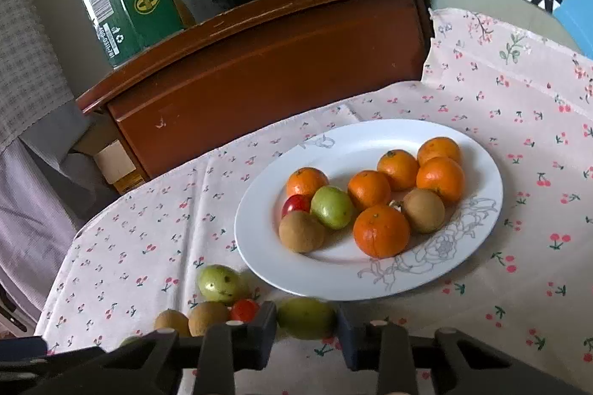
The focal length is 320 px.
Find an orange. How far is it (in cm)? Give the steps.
Pixel: (381, 230)
Edges: (355, 242), (407, 221)
Size in pixels = √((407 − 355)² + (242 − 221)²) = 56 px
Actual size ≈ 3.3 cm
Depth = focal length × actual size / size in pixels = 320 × 3.3 / 56 = 18.9 cm
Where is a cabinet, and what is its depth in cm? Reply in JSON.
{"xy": [267, 73], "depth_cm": 35.5}
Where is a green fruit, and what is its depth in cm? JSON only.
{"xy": [307, 317], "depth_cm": 13.4}
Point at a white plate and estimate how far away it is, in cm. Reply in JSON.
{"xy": [267, 256], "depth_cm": 21.1}
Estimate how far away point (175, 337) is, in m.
0.085
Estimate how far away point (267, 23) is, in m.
0.311
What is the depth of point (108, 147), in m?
0.498
